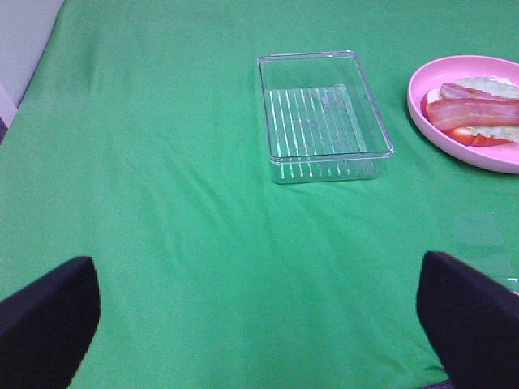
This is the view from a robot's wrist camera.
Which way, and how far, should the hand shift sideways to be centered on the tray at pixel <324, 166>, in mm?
right by 82 mm
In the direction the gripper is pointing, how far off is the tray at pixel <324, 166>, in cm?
33.1 cm
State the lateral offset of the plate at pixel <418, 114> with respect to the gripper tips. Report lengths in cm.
right by 20.2 cm
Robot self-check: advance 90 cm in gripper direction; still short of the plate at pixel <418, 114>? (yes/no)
no
